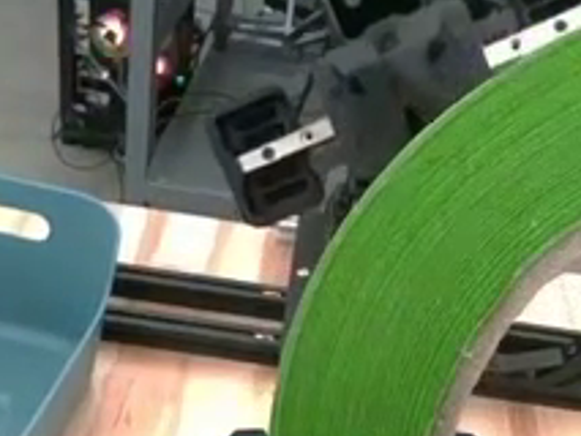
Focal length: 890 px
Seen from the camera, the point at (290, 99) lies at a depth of 44.0 cm.
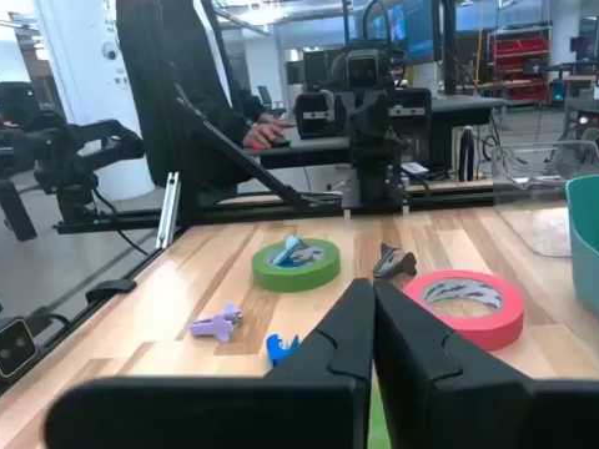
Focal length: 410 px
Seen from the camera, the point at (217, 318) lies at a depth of 44.5 cm.
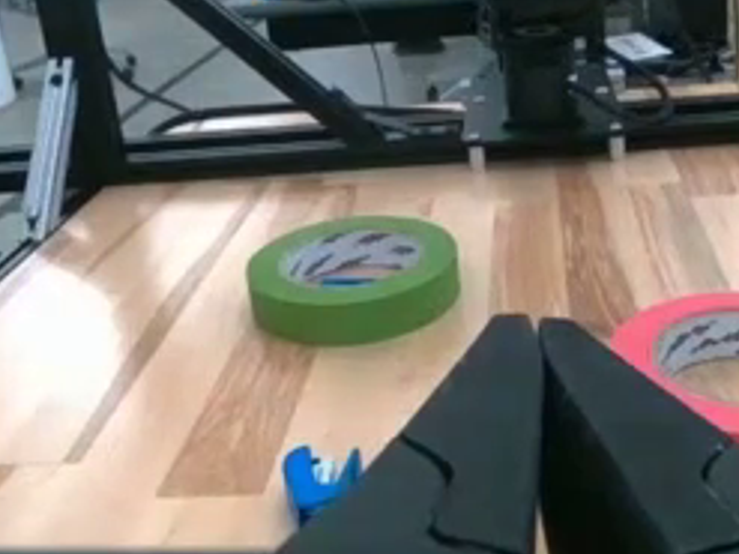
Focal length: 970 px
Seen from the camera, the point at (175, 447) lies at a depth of 44.8 cm.
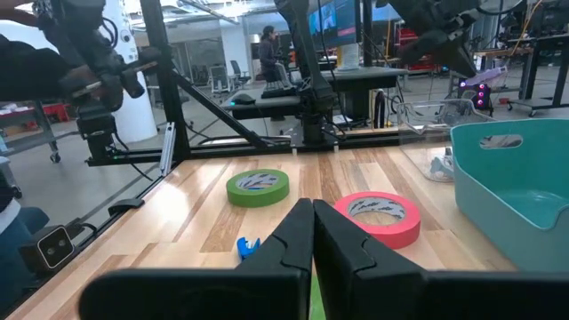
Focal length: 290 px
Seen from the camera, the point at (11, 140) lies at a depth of 325.9 cm.
